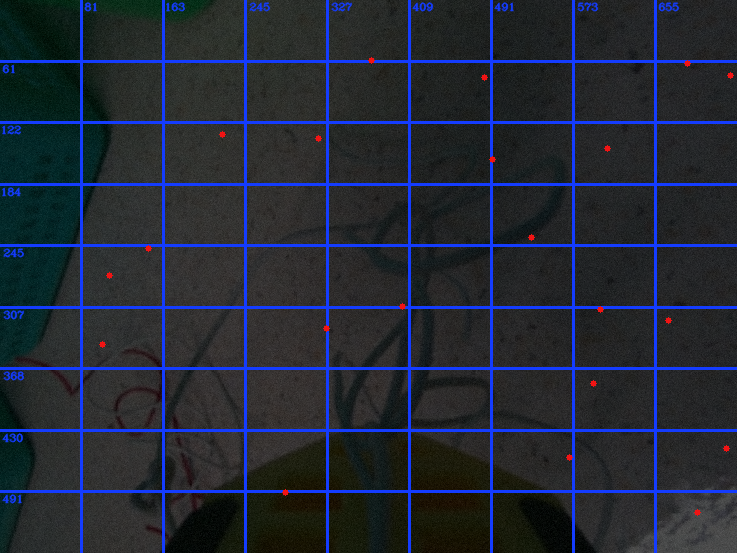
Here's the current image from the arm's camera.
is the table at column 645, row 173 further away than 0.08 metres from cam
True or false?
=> true
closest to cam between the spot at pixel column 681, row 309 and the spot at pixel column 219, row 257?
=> the spot at pixel column 681, row 309
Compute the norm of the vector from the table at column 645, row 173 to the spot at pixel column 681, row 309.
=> 0.037 metres
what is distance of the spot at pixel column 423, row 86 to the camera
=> 0.148 metres
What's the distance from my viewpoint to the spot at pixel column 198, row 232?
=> 0.217 metres
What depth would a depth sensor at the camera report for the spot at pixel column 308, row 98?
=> 0.174 metres
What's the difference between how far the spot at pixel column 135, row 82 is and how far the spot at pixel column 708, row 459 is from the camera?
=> 0.115 metres
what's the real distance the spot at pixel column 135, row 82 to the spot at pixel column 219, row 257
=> 0.107 metres
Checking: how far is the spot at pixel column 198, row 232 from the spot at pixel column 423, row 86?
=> 0.128 metres
